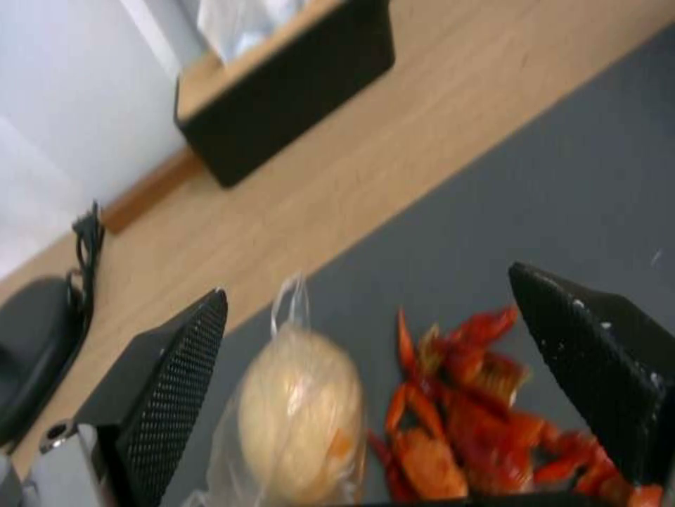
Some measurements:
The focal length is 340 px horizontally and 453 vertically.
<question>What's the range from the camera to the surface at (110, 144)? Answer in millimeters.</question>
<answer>378 millimeters</answer>
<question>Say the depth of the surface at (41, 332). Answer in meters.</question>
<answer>0.36 meters</answer>
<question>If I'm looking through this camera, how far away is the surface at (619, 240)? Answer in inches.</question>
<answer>8 inches</answer>
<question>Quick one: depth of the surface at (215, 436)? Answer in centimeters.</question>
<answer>25 centimeters</answer>
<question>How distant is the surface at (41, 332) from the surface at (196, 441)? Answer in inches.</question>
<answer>9 inches</answer>
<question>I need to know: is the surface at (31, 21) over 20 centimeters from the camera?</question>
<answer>yes</answer>
